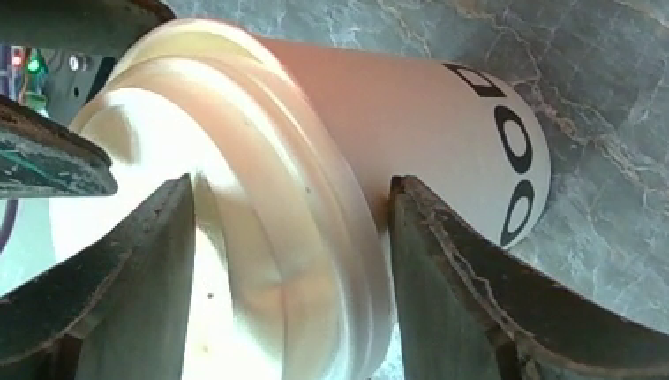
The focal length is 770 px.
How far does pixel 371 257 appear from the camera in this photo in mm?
145

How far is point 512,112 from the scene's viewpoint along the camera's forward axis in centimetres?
21.5

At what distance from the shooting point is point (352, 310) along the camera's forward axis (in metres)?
0.146

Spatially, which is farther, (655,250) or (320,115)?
(655,250)

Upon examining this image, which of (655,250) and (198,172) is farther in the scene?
(655,250)

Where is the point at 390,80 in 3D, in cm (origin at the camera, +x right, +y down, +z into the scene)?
(1.3, -2.6, 17.7)

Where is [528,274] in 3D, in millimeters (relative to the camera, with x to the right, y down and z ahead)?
(24, 10, 98)

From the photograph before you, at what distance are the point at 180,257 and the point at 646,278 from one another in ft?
0.483

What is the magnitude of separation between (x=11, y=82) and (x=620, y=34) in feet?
1.286

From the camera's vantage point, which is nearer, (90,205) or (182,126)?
(182,126)

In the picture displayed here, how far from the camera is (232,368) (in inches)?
6.06

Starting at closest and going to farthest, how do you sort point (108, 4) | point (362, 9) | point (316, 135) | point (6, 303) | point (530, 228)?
point (6, 303) → point (316, 135) → point (108, 4) → point (530, 228) → point (362, 9)

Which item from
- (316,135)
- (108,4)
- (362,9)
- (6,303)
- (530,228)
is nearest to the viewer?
(6,303)

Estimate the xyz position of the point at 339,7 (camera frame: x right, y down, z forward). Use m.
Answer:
(0.002, -0.068, 0.280)

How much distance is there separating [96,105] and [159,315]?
0.256 ft

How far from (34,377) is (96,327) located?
0.020m

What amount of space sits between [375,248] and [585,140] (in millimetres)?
102

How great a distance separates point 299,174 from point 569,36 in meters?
0.115

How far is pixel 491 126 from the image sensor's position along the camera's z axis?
200mm

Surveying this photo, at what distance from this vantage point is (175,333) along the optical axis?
0.398ft

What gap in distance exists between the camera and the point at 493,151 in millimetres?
197

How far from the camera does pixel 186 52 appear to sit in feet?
0.509

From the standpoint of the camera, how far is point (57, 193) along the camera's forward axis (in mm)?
158
